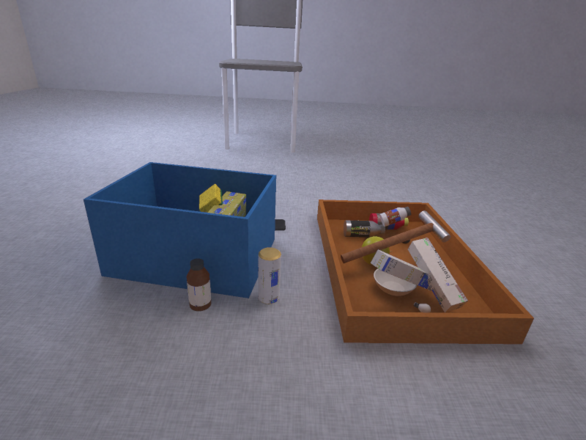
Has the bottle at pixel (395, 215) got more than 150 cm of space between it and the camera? No.
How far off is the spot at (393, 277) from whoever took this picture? 96.7 cm.
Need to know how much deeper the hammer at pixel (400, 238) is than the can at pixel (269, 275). 15.1 cm.
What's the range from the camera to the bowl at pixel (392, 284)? 95.2 cm.
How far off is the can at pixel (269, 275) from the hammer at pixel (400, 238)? 38.9 cm.
